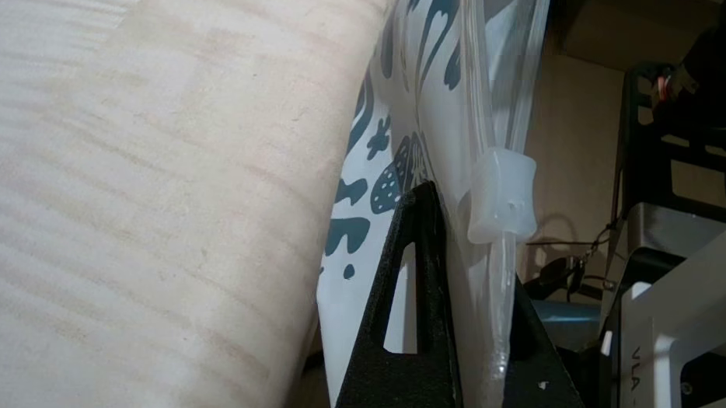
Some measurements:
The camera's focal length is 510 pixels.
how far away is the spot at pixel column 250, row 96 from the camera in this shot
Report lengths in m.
0.241 m
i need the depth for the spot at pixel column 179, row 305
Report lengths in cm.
18.4 cm
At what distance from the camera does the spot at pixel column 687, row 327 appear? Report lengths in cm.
33.0 cm
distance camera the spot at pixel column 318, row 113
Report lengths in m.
0.243 m
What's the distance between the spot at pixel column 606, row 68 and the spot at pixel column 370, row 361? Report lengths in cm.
158.3 cm
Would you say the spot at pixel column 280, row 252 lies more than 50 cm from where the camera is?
no
